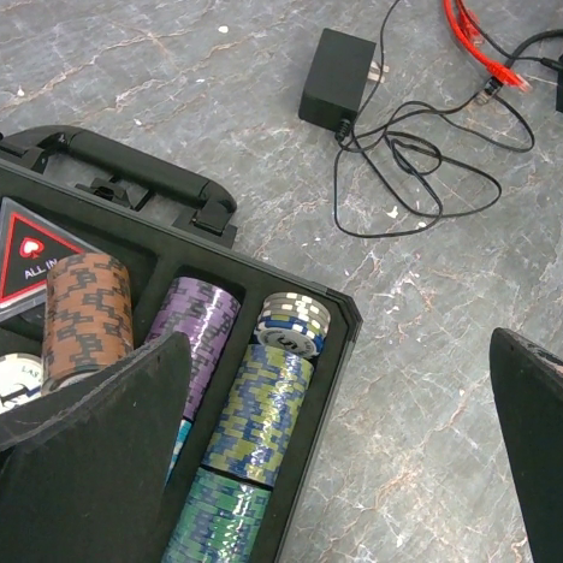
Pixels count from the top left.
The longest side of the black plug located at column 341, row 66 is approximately 7 centimetres.
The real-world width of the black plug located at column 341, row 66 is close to 4 centimetres.
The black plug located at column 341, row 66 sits 40 centimetres from the camera.
